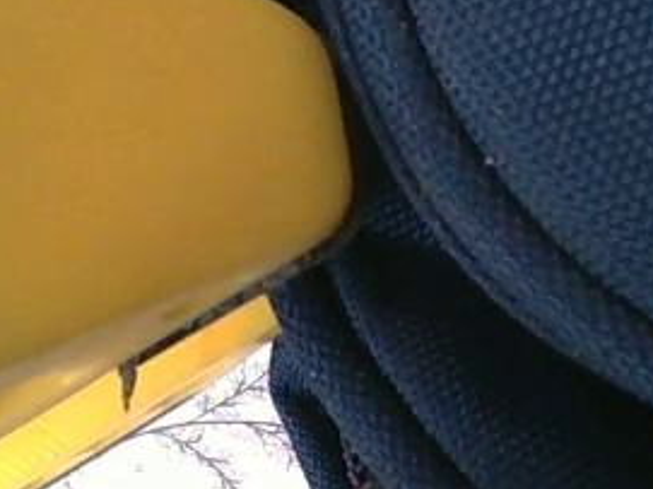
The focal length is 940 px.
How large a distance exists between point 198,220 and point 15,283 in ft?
0.050

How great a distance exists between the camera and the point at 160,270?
0.184ft

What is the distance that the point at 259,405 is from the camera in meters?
0.226

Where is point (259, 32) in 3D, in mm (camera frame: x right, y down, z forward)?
(-5, -16, 70)

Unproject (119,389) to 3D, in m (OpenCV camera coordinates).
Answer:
(-0.023, 0.016, 0.102)

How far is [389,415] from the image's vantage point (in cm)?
8.2

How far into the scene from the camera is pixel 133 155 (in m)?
0.056

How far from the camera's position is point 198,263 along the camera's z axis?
59 millimetres

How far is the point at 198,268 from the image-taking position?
2.34 inches

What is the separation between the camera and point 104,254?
0.052m

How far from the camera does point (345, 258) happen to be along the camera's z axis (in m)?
0.087

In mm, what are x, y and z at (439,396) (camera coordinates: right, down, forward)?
(9, 13, 77)

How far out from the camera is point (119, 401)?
4.07 inches
